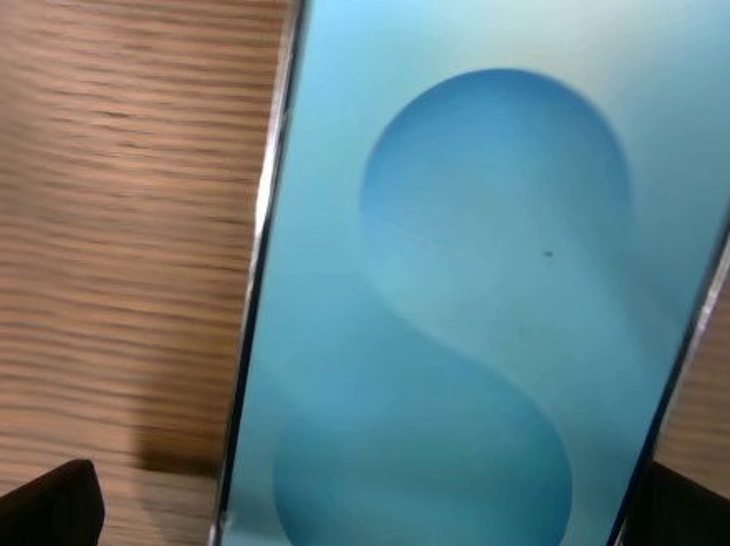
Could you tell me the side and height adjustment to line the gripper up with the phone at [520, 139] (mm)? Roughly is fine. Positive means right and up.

(24, 59)

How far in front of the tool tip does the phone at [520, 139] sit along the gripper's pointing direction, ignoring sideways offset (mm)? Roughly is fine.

10

